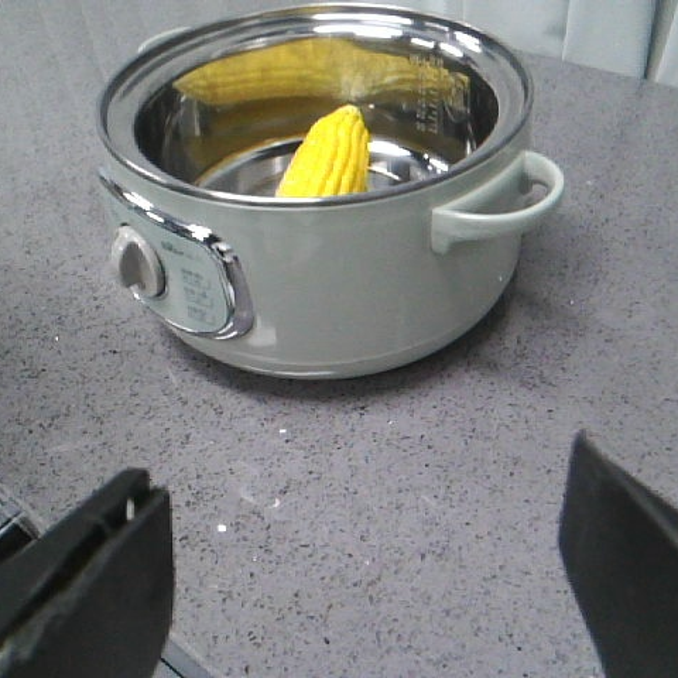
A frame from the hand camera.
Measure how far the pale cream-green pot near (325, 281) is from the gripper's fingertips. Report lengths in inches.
8.7 in

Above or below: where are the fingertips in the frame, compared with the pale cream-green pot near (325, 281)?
below

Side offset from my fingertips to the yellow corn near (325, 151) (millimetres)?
20 mm left

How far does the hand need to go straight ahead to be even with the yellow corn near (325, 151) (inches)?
13.1 in

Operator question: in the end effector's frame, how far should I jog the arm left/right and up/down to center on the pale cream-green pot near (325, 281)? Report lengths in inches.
0.6 in left, 1.1 in down

